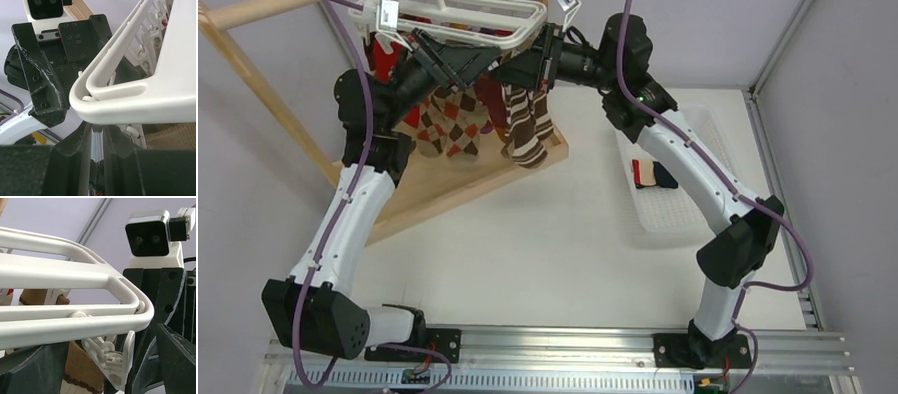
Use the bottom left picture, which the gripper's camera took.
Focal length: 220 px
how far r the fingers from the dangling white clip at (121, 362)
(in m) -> 0.024 m.
